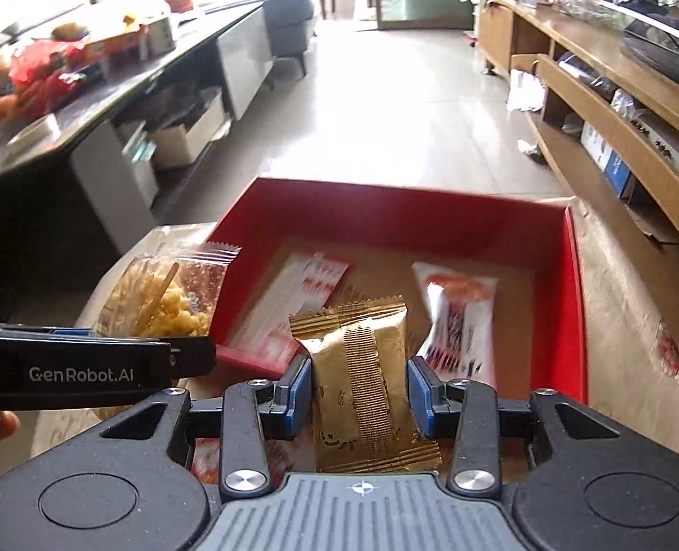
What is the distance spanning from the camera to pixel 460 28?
214.8cm

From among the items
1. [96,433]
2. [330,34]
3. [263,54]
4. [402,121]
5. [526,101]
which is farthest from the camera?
[330,34]

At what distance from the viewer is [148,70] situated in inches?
24.15

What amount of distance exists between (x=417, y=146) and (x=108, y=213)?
2.703 ft

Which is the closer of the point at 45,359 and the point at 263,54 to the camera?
the point at 45,359

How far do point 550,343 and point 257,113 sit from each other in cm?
135.3

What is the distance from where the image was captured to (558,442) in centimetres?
6.1

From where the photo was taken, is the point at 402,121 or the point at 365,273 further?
the point at 402,121

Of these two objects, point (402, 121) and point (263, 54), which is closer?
point (402, 121)

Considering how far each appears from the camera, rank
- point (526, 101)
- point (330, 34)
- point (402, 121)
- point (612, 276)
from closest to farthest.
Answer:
1. point (612, 276)
2. point (526, 101)
3. point (402, 121)
4. point (330, 34)

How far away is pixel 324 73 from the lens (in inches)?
62.75

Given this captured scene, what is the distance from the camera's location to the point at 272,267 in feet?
1.18

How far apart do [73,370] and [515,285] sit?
314 mm

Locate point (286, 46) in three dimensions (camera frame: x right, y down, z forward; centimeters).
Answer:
(-24.4, -99.1, 146.0)

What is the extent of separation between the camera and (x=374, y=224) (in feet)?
1.13

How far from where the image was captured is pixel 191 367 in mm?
143

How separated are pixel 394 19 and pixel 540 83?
1.80 m

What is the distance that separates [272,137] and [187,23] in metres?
0.64

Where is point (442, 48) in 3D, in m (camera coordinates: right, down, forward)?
(0.543, -1.241, 1.790)

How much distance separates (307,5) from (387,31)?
1.01 metres

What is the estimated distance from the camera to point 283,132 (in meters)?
1.19

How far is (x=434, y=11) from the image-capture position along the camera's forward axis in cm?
219.2

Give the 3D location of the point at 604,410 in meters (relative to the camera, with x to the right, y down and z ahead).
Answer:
(0.192, 0.100, 0.222)
